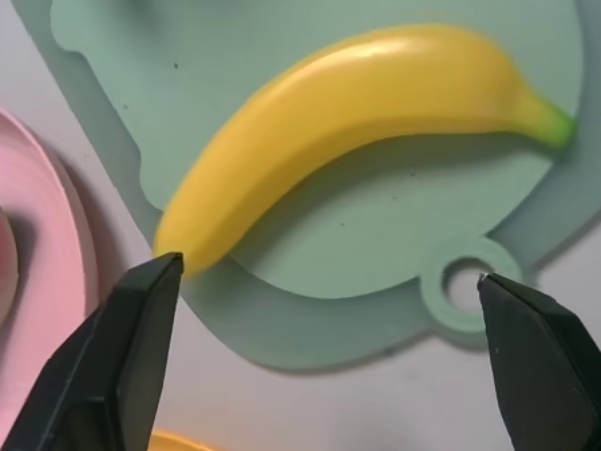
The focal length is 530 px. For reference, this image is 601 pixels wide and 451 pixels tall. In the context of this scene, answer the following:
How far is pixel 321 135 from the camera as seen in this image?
174 mm

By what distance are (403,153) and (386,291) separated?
0.049m

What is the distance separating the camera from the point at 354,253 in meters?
0.192

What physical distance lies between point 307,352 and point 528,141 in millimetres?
107

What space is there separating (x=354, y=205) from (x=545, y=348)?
10.6cm

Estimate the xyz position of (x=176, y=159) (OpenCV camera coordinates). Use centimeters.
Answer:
(-5.4, -2.8, 22.8)

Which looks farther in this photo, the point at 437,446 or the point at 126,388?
the point at 437,446

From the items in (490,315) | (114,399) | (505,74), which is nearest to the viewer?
(114,399)

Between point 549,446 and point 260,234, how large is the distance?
0.135 meters

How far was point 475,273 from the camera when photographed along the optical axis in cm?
17.9

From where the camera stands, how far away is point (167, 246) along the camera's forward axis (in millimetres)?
191

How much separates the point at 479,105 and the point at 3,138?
22.6 centimetres

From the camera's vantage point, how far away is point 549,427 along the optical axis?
0.090m

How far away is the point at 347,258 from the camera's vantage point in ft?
0.634

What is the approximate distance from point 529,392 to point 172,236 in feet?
0.430

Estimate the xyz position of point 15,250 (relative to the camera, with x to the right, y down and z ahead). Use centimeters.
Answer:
(-14.5, 1.3, 26.3)

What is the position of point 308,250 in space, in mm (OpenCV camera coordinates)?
(3, 10, 199)

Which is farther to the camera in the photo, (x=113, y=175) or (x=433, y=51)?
(x=113, y=175)

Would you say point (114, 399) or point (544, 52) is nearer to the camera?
point (114, 399)

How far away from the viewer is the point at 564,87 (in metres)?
0.174

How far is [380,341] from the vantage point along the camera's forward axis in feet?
0.620

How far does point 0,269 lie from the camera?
0.254 meters

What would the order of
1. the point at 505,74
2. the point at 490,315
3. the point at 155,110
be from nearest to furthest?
the point at 490,315 → the point at 505,74 → the point at 155,110
